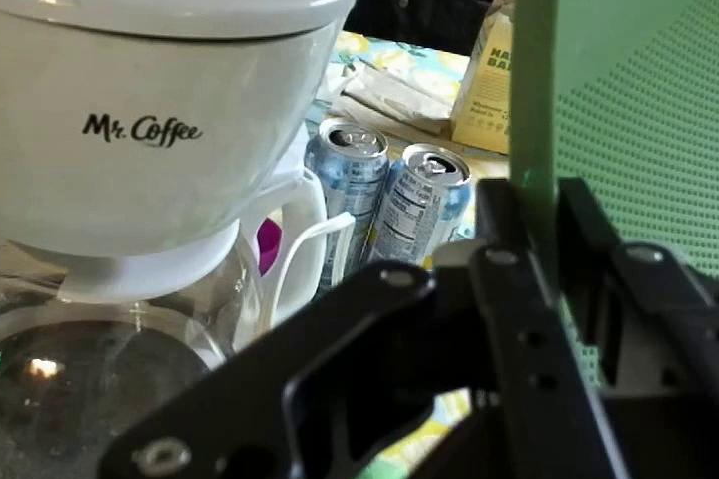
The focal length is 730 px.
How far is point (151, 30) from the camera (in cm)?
18.6
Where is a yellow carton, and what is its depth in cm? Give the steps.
Location: (482, 107)
Opposite edges: (479, 147), (482, 25)
Size in pixels = sqrt((482 - 479)^2 + (147 - 25)^2) = 122 px
Physical size ≈ 13.9 cm
Distance = focal length * physical size / size in pixels = 730 * 13.9 / 122 = 83.2 cm
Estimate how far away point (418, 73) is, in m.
0.991
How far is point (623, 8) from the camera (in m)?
0.223
